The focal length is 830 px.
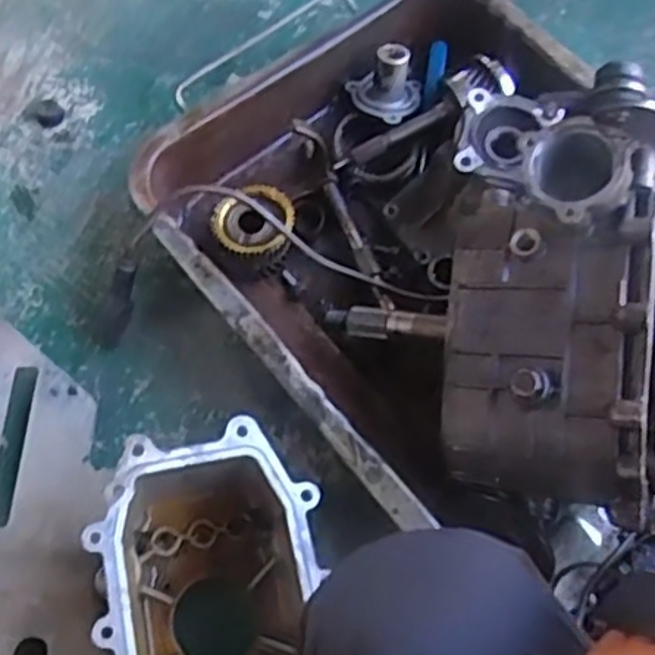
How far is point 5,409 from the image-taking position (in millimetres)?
766

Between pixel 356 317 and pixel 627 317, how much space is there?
25.9 centimetres

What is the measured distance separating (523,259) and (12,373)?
1.561 feet

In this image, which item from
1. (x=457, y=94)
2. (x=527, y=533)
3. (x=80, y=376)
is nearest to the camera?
(x=527, y=533)

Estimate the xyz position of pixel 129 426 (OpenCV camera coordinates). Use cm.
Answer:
(-18.0, 8.9, 74.6)

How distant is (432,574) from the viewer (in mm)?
348

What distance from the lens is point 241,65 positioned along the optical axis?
94.6 cm

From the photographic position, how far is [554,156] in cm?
66.1

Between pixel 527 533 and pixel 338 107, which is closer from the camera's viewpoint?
pixel 527 533

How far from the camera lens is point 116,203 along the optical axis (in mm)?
878

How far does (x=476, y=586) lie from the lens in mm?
346

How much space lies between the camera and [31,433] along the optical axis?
73.6cm

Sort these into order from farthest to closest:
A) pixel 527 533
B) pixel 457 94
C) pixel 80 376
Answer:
pixel 457 94 > pixel 80 376 > pixel 527 533

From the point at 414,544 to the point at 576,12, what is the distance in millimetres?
838

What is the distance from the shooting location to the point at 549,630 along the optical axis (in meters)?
0.339

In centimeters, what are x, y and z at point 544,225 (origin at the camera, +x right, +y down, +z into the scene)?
(17.1, -8.2, 66.2)

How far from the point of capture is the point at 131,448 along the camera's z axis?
2.000ft

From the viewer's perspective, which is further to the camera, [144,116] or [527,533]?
[144,116]

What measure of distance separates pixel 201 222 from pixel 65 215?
0.146 meters

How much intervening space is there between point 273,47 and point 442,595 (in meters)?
0.763

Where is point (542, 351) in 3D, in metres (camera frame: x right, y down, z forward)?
(0.163, 0.018, 0.636)

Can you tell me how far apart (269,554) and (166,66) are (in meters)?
0.572
